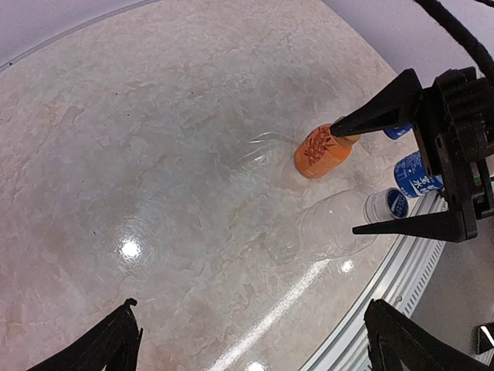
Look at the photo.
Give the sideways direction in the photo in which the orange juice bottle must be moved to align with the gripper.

left

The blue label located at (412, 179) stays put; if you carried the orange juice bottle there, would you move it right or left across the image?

right

